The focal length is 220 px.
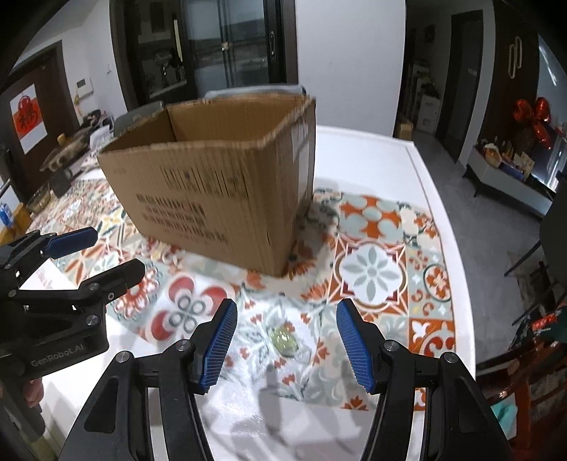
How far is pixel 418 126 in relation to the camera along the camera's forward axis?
2479 mm

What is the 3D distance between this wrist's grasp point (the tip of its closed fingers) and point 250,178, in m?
0.082

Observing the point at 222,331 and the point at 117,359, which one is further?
the point at 222,331

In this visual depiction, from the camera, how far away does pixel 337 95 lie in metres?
1.026

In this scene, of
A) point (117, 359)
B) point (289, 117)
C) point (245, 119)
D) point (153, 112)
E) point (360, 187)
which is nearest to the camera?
point (117, 359)

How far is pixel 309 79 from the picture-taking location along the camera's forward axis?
987 mm

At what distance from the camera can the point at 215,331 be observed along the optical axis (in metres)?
0.089

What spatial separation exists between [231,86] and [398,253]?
156.2 cm

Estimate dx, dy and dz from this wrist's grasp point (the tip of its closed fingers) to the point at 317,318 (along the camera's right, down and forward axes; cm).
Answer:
(2.8, 3.5, 7.2)

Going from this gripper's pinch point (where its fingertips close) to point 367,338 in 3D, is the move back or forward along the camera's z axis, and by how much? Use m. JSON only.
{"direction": "back", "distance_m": 0.046}

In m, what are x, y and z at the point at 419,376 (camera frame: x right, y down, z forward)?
(0.052, 0.051, 0.062)

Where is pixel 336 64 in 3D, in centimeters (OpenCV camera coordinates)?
(27.3, -98.9, 87.6)

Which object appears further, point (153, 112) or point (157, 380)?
point (153, 112)

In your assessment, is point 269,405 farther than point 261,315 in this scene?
No

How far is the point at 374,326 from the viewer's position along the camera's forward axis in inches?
3.59

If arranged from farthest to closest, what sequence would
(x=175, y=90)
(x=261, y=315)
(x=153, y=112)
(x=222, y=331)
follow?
1. (x=175, y=90)
2. (x=153, y=112)
3. (x=261, y=315)
4. (x=222, y=331)

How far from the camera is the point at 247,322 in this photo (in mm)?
202

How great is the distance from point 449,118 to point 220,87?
2870 millimetres

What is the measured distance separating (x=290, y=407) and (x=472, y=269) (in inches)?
56.80

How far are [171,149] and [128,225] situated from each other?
0.265 m

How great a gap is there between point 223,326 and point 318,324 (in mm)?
125

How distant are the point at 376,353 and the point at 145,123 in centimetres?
35.5

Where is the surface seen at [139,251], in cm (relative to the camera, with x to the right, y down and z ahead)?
(-21.6, 1.1, 26.7)

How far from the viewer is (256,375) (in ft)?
0.550

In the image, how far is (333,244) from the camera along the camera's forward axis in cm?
25.9

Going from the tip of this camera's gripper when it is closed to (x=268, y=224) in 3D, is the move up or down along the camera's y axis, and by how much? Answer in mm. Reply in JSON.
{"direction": "up", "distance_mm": 51}

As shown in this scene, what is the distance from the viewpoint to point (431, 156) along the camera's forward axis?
1.936 metres
